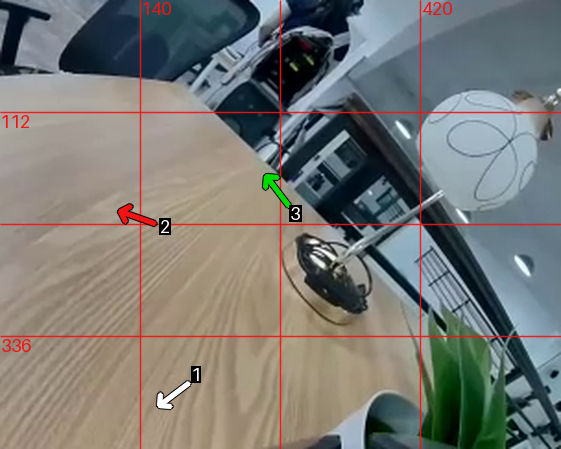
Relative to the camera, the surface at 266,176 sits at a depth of 606 mm.
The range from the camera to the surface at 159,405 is 134 mm.
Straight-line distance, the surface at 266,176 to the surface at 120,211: 393 mm.
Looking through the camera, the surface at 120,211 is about 237 mm away.
